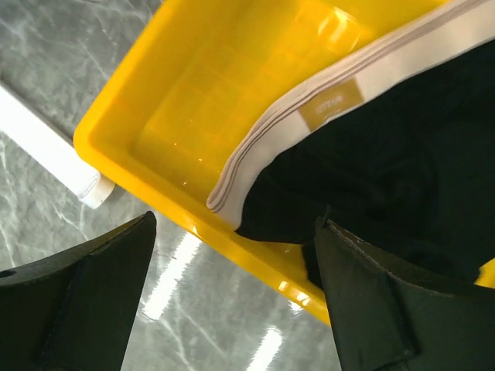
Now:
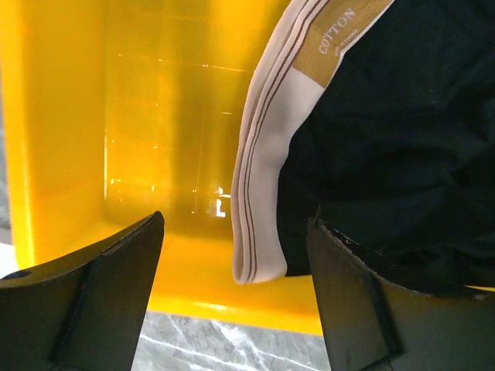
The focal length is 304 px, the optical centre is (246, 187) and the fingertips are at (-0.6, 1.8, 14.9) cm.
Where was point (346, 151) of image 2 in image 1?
[308, 173]
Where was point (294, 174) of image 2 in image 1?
[270, 172]
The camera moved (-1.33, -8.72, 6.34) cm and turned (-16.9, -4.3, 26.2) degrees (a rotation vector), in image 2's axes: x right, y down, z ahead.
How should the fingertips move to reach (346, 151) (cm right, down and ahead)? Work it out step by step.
Match in image 1: (308, 173)
Lens distortion: small
Corrected for the turn = (308, 173) rotated by (16.9, 4.3, -26.2) degrees = (302, 46)
Shift in y = 46 - 151 = -105 px
Pixels from centre = 46 - 187 = -141 px
Depth = (focal length * move down - pixels from centre * move ahead) / shift = (304 * (-8.72) - (-141) * 6.34) / (-105) = (-2650.88 - (-893.94)) / (-105) = -1756.94 / (-105) = 16.7 cm
Right of the camera = (x - centre x) * depth / focal length = (346 - 246) * 16.7 / 304 = 5.5 cm
Down from the camera = (y - centre y) * depth / focal length = (151 - 187) * 16.7 / 304 = -2.0 cm
From the fingertips = (right, down, depth) - fingertips = (5.5, -2.0, 16.7) - (-0.6, 1.8, 14.9) = (6.1, -3.8, 1.8) cm
Between the fingers? no
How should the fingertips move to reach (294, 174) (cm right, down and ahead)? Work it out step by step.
Match in image 1: (270, 172)
Lens distortion: small
Corrected for the turn = (270, 172) rotated by (16.9, 4.3, -26.2) degrees = (264, 65)
Shift in y = 65 - 174 = -109 px
Pixels from centre = 65 - 187 = -122 px
Depth = (focal length * move down - pixels from centre * move ahead) / shift = (304 * (-8.72) - (-122) * 6.34) / (-109) = (-2650.88 - (-773.48)) / (-109) = -1877.4 / (-109) = 17.2 cm
Right of the camera = (x - centre x) * depth / focal length = (294 - 246) * 17.2 / 304 = 2.7 cm
Down from the camera = (y - centre y) * depth / focal length = (174 - 187) * 17.2 / 304 = -0.7 cm
From the fingertips = (right, down, depth) - fingertips = (2.7, -0.7, 17.2) - (-0.6, 1.8, 14.9) = (3.3, -2.5, 2.3) cm
Between the fingers? no
